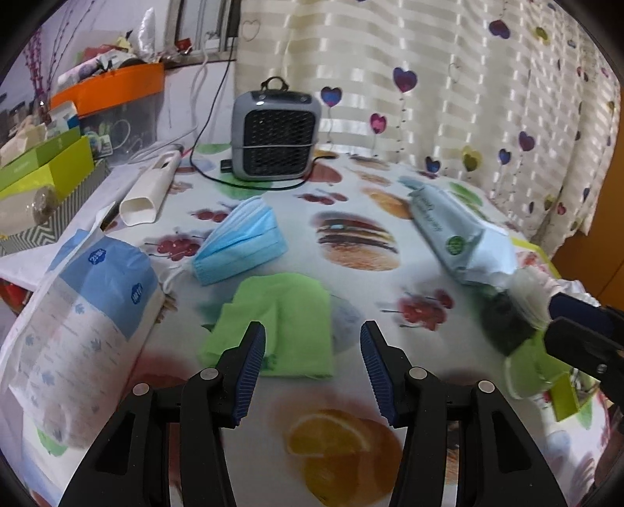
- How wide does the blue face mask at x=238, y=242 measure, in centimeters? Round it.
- 5 cm
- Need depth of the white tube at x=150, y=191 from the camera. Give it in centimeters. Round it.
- 22 cm
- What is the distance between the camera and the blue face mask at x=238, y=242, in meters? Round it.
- 0.19 m
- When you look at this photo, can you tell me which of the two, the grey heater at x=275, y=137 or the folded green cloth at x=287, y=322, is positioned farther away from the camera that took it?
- the grey heater
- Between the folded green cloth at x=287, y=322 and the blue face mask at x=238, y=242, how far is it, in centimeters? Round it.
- 8 cm
